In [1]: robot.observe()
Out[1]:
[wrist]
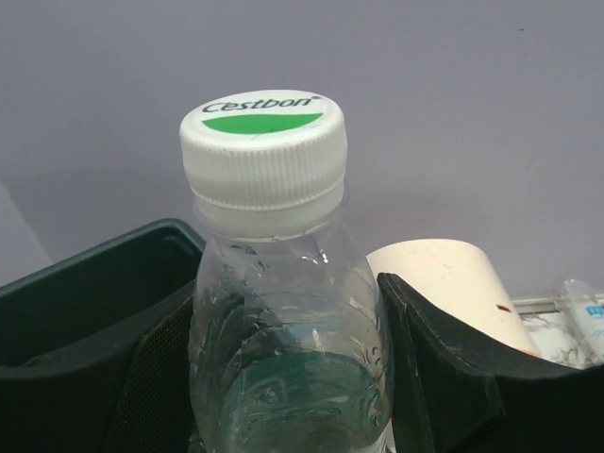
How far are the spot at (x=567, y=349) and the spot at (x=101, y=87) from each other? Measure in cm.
approx. 80.9 centimeters
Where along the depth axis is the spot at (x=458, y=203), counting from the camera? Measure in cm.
approx. 57.6 centimeters
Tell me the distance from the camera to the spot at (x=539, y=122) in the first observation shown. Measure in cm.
approx. 49.3 centimeters
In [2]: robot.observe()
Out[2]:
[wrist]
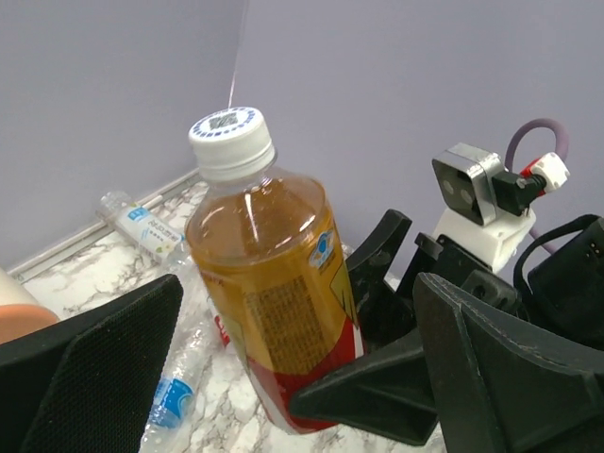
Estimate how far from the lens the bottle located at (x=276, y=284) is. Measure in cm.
approx. 16.7 centimeters
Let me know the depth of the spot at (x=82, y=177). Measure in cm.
approx. 67.4 centimeters
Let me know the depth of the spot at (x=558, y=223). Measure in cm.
approx. 67.3 centimeters
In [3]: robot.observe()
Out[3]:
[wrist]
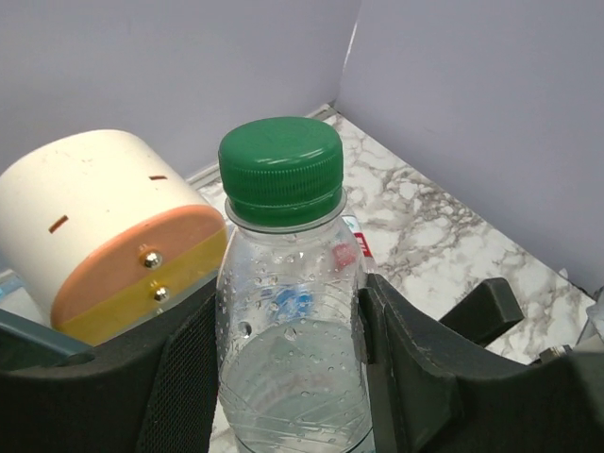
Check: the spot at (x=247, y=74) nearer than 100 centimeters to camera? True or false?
true
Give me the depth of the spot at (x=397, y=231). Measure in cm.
approx. 82.0 centimeters
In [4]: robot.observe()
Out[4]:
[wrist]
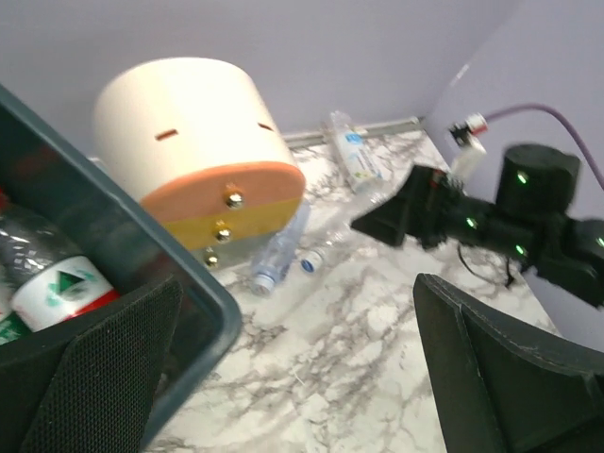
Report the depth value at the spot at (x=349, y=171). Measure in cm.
approx. 79.8 centimeters
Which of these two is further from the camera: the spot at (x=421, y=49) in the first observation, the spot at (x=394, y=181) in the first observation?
the spot at (x=394, y=181) in the first observation
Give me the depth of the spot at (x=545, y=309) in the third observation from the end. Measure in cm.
approx. 25.6 centimeters
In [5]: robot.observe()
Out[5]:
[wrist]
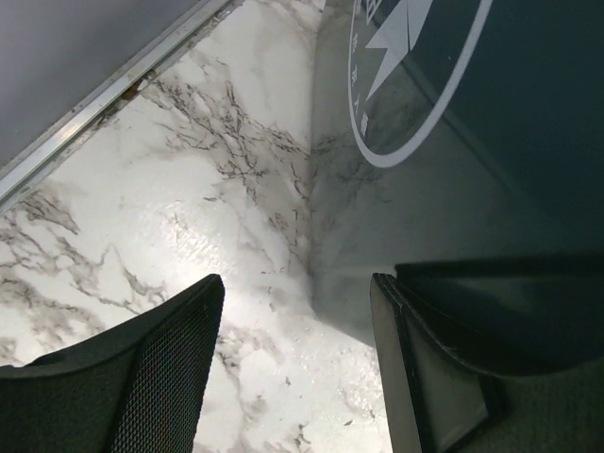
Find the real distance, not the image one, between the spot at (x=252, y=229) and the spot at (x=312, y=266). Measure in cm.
approx. 5.2 centimeters
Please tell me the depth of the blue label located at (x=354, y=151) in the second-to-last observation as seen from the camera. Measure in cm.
approx. 79.6 centimeters
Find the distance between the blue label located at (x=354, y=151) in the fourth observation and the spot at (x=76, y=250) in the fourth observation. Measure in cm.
approx. 56.8 centimeters
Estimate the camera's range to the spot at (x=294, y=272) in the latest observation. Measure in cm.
approx. 30.8 centimeters
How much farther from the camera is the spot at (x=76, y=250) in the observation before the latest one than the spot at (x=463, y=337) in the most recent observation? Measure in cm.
24.7 centimeters
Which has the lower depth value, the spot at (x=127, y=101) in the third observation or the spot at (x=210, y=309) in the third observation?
the spot at (x=210, y=309) in the third observation
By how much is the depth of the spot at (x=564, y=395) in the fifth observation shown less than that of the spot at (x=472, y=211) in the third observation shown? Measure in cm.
88.4 centimeters
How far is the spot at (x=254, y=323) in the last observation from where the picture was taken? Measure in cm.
approx. 29.6 centimeters
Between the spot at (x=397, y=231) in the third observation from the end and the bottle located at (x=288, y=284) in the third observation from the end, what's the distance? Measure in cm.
approx. 73.5 centimeters
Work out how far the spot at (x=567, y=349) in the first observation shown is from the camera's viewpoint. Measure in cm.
approx. 69.4 centimeters
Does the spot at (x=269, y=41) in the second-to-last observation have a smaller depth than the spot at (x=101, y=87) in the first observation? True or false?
false
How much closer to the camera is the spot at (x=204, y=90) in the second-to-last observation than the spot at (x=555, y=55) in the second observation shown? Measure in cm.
9.8 centimeters
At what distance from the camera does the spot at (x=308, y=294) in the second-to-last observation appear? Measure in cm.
approx. 67.2 centimeters
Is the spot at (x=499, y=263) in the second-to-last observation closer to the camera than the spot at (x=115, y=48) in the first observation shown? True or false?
false
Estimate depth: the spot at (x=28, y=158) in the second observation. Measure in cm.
approx. 57.4 centimeters
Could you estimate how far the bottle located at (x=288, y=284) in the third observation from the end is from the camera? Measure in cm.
approx. 11.3 centimeters
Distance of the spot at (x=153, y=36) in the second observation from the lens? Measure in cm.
approx. 64.4 centimeters
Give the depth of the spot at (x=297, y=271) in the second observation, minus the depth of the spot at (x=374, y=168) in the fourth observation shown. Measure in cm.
-62.1 centimeters
